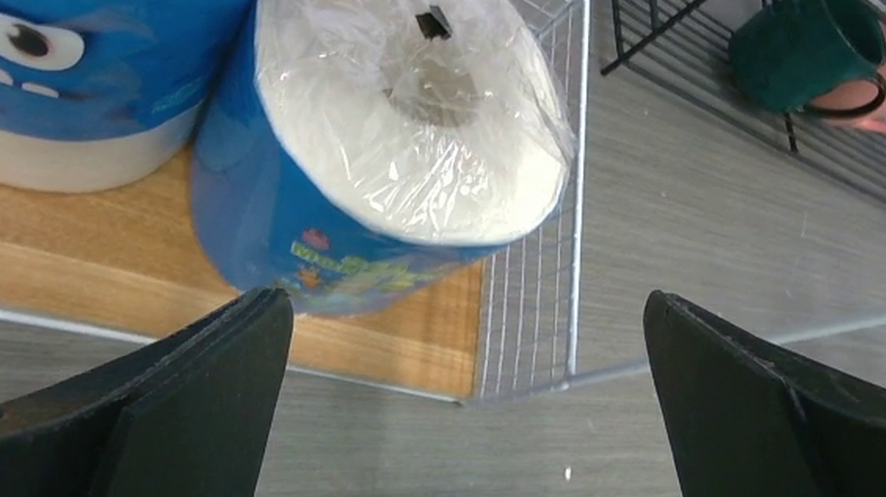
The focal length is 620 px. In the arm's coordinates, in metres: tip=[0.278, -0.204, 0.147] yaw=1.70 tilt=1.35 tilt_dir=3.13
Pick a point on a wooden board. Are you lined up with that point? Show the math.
Wooden board: pixel (105, 257)
Where the gripper would land, going straight down: (293, 393)
Error right in the image ≈ -0.077 m
Error up in the image ≈ 0.039 m
Image right, in the arm's axes = (cos(yaw), sin(yaw)) = (cos(1.70), sin(1.70)) = (-0.129, 0.992)
Image up, in the arm's axes = (-sin(yaw), cos(yaw)) = (-0.992, -0.129)
Move = error right × image right + error up × image up = -0.077 × (-0.129, 0.992) + 0.039 × (-0.992, -0.129) = (-0.029, -0.081) m
Target = tip + move = (0.278, -0.204) + (-0.029, -0.081) = (0.249, -0.285) m
Length of the move = √((-0.029)² + (-0.081)²) = 0.086 m
Lined up (within 0.02 m)? 0.086 ≥ 0.02, so no
